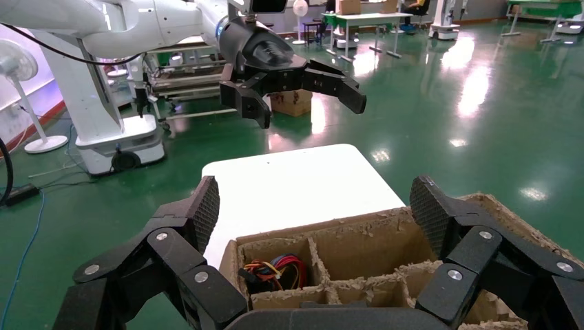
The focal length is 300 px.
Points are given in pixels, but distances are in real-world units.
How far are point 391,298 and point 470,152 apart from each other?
2.406m

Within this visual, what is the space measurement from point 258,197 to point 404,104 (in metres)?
2.796

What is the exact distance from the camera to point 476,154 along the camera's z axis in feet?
7.783

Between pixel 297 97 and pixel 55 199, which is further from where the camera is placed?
pixel 297 97

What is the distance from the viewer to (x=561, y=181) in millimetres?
2032

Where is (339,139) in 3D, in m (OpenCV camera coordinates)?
(0.411, -0.256, 2.701)

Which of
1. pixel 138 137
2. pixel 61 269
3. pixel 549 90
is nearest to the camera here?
pixel 61 269

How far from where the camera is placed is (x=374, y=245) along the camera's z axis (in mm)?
475

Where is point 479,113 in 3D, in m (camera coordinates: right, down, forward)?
(1.848, -0.545, 2.969)

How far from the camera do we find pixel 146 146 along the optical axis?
8.068ft

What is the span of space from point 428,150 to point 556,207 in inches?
35.42

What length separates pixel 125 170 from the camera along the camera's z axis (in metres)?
2.463

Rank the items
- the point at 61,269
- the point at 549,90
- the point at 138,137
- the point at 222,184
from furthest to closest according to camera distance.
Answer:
1. the point at 549,90
2. the point at 138,137
3. the point at 61,269
4. the point at 222,184

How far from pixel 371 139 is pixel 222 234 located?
83.76 inches

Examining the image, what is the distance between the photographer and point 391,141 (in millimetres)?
2623

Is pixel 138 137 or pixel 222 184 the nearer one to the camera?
pixel 222 184

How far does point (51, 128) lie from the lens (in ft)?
10.566

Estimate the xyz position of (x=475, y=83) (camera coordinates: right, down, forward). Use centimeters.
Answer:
(223.2, -104.5, 366.5)

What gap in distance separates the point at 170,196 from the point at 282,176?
1.423 metres

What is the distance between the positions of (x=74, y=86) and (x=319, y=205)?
207.6cm

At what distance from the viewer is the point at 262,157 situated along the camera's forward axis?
3.690ft

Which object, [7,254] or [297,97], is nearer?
[7,254]

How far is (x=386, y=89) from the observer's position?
369.1 cm
